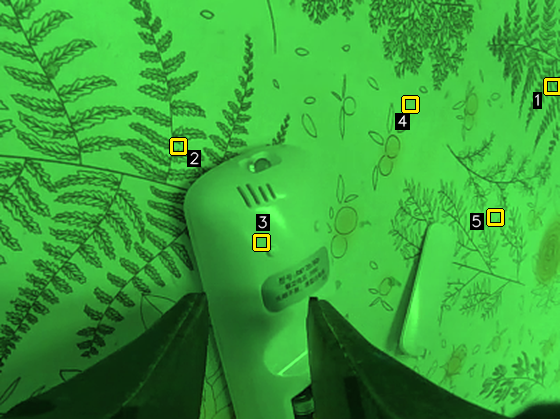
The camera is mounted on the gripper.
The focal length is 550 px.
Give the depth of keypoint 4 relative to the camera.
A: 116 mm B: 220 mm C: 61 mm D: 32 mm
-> B
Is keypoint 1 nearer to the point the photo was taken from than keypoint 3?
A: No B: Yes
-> A
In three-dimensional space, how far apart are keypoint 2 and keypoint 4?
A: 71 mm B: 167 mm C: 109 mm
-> C
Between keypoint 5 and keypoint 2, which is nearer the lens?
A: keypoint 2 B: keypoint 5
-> A
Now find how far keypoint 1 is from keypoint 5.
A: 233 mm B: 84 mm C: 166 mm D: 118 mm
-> B
